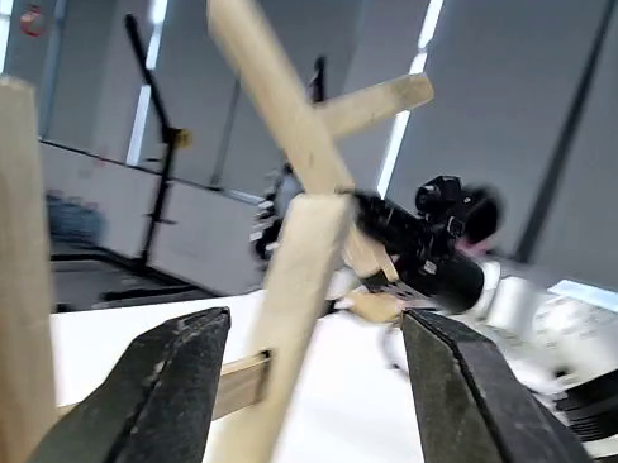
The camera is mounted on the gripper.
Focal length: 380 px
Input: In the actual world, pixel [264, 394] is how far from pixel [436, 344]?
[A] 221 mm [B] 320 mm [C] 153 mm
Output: [C] 153 mm
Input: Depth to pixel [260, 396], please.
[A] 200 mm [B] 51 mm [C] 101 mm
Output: [A] 200 mm
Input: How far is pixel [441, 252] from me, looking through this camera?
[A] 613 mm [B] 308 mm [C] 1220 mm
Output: [B] 308 mm
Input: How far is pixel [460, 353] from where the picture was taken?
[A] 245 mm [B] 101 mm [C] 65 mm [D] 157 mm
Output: [C] 65 mm
